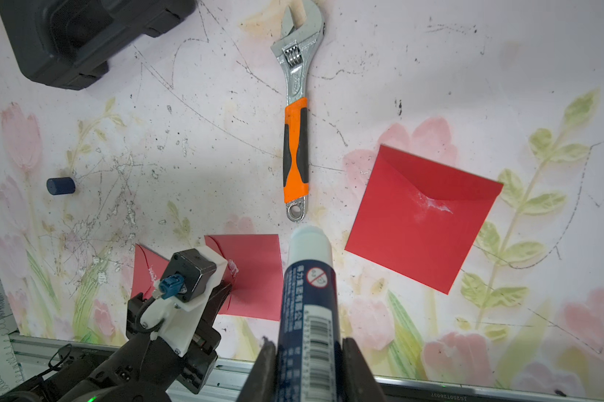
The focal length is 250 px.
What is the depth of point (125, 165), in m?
0.357
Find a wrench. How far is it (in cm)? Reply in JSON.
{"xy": [295, 49], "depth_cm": 23.9}
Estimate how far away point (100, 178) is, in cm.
37.9
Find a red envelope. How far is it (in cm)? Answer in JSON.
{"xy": [426, 203], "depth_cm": 23.7}
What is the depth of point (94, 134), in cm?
36.5
